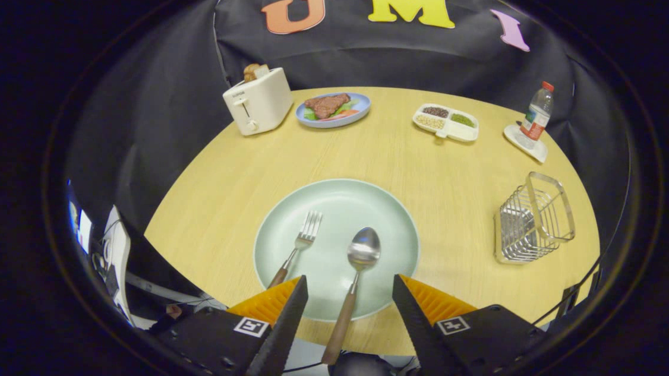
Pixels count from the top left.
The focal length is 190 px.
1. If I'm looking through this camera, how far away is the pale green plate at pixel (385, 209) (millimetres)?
248
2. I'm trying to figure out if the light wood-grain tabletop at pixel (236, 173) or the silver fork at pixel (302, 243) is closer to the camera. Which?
silver fork
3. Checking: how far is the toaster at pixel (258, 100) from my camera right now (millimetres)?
386
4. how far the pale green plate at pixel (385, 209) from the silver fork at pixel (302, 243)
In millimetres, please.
121
